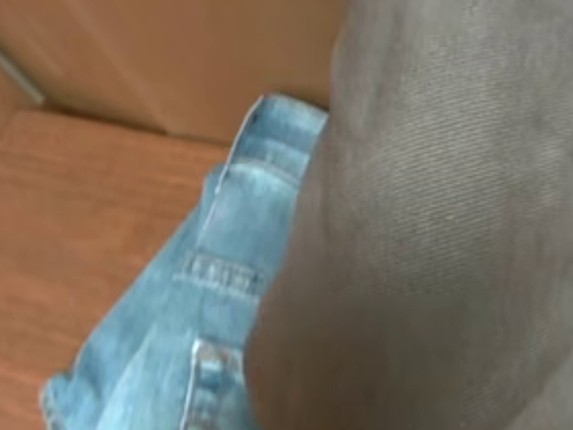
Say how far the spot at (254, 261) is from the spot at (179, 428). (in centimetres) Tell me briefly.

Straight line: 7.7 cm.

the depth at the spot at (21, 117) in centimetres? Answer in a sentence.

It's about 46.2 cm away.

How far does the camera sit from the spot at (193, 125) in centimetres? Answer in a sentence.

The depth is 39.8 cm.

